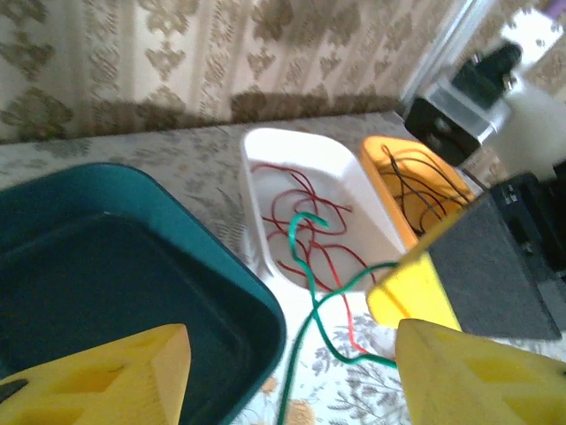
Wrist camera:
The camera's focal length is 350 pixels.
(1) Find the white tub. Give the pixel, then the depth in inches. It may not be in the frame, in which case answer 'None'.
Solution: column 292, row 135, 18.0in
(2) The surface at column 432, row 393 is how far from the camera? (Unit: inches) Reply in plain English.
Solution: Depth: 2.8in.
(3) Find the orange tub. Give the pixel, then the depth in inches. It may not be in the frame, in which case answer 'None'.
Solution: column 381, row 142, 20.9in
